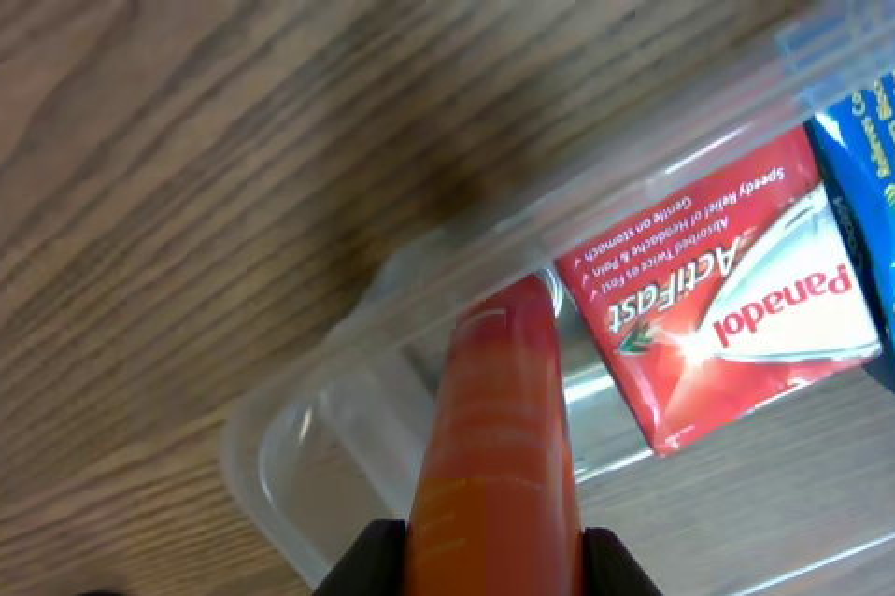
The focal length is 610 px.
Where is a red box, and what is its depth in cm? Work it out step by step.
Pixel: (712, 286)
Opposite edges: (604, 358), (841, 239)
Span in the image = sqrt((841 - 604)^2 + (358 - 239)^2) = 265 px
Actual span ≈ 6.9 cm
Depth = focal length * actual span / span in the image = 610 * 6.9 / 265 = 15.9 cm
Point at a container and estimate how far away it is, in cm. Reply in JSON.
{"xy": [852, 535], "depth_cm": 24.5}
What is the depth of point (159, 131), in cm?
17.8
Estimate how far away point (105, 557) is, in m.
0.250
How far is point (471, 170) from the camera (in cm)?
18.3
